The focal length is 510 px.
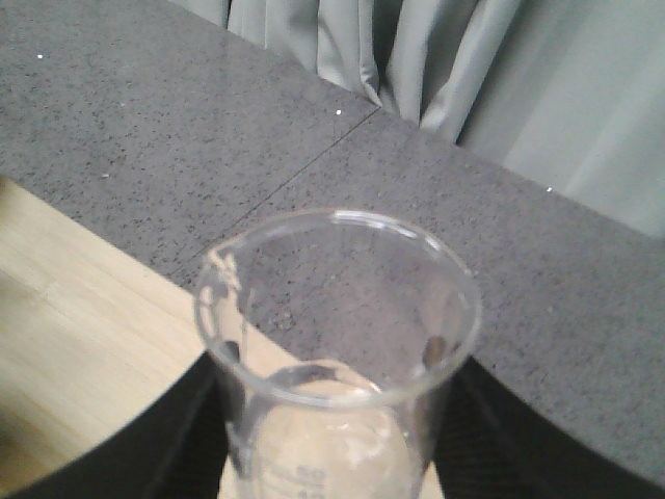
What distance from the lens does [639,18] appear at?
1.332 ft

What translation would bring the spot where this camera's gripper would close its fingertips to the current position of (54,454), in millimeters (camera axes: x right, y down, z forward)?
(-114, 55, 88)

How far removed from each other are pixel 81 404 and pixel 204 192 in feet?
0.59

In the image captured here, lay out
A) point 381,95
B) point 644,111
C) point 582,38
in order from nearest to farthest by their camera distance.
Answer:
point 644,111, point 582,38, point 381,95

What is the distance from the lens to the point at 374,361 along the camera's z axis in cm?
13.3

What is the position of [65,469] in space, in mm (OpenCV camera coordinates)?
(-36, 31, 68)

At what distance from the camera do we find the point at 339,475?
10.4cm

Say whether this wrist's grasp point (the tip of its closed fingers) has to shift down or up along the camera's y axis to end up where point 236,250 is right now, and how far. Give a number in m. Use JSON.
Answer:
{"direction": "up", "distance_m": 0.030}

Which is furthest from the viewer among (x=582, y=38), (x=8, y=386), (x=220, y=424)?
(x=582, y=38)

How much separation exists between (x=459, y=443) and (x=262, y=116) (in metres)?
0.40

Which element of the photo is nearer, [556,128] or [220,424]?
[220,424]

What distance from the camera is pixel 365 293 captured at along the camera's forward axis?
12.7cm

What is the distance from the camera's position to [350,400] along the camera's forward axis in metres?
0.09

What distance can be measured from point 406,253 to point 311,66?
483 mm

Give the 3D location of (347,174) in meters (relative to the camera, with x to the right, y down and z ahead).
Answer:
(0.009, -0.054, 0.427)

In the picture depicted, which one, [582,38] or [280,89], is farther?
[280,89]

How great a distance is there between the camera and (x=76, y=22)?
499 mm

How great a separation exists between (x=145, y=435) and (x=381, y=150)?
1.352 ft

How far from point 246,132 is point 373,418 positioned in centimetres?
36.6

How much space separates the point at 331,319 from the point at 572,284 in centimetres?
30.9

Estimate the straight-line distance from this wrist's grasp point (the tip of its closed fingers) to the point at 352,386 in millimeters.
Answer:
19

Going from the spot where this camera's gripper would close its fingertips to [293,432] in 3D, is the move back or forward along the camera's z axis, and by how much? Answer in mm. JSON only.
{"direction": "back", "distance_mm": 19}

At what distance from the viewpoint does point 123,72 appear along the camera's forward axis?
45.6 centimetres

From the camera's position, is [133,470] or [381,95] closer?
[133,470]

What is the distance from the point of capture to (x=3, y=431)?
208 mm

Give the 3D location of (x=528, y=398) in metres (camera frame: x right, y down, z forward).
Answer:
(0.113, 0.094, 0.302)

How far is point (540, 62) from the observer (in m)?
0.47
